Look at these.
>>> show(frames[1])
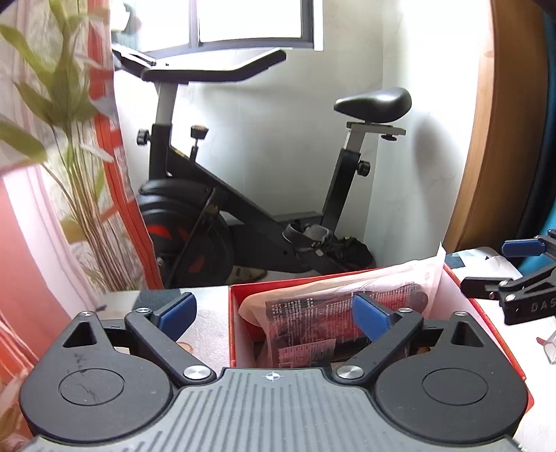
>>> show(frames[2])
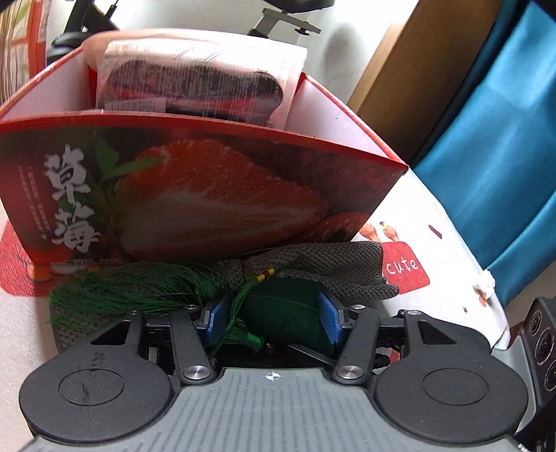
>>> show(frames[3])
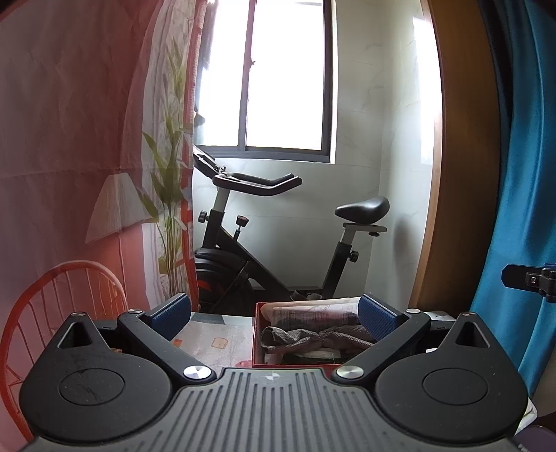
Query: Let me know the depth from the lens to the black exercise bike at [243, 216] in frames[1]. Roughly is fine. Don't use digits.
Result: eighty-three centimetres
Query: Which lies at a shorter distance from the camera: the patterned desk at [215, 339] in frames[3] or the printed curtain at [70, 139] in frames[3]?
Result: the printed curtain
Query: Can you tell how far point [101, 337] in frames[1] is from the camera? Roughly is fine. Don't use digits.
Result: six centimetres
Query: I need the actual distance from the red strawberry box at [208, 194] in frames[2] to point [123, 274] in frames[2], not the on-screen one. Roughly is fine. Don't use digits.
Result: eight centimetres
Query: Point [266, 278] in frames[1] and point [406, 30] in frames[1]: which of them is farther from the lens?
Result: point [266, 278] in frames[1]
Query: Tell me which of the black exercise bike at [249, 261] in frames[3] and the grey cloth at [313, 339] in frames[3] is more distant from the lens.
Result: the black exercise bike
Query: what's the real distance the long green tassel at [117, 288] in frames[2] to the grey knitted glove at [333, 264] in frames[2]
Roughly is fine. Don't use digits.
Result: sixteen centimetres
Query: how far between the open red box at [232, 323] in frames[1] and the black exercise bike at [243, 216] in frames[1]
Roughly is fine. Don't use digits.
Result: sixty centimetres
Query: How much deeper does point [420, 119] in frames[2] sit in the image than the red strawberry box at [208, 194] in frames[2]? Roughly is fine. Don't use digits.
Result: fifty centimetres
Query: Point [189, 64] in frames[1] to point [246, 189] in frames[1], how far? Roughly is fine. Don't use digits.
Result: fifty-eight centimetres
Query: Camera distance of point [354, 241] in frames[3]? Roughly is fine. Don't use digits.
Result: one hundred forty-one centimetres
